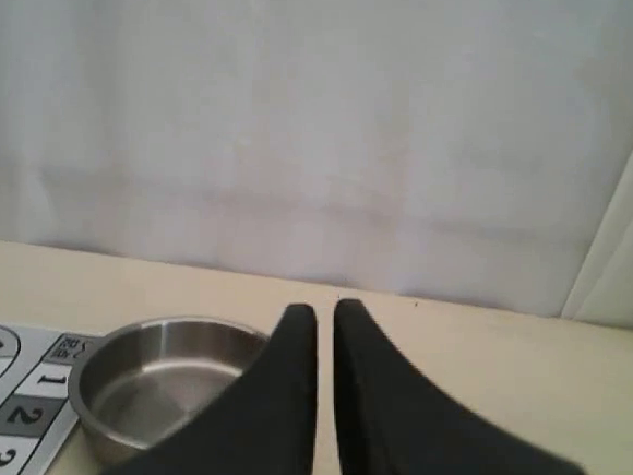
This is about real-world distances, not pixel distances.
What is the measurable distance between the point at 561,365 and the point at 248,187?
0.419 metres

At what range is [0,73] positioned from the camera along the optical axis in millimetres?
634

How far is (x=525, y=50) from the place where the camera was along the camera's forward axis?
59.7 cm

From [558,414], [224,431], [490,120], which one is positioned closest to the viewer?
[224,431]

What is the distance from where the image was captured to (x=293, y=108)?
634 millimetres

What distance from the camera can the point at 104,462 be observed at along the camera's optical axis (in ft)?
1.269

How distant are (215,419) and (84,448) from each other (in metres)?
0.390

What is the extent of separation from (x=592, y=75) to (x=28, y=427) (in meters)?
0.645

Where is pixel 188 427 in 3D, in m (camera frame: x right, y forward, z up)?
(-0.016, 0.069, -0.024)

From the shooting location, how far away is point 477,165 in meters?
0.650

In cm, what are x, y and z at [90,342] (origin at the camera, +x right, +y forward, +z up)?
(-22.2, 52.9, -10.2)

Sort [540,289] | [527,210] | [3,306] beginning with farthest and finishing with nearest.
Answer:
[540,289]
[527,210]
[3,306]

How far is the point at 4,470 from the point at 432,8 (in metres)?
0.572

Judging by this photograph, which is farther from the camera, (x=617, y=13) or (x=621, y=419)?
(x=617, y=13)

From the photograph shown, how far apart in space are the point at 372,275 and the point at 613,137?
0.328m

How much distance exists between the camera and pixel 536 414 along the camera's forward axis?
526mm

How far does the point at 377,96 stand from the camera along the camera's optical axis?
62.4 centimetres

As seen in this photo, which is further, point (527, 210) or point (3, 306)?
point (527, 210)

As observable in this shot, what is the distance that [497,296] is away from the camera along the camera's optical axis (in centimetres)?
72.2

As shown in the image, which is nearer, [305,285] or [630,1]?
[630,1]

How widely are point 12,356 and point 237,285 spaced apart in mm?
272

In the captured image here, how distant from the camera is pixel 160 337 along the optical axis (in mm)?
507

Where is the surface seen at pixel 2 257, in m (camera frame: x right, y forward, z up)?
(-0.395, 0.676, -0.025)
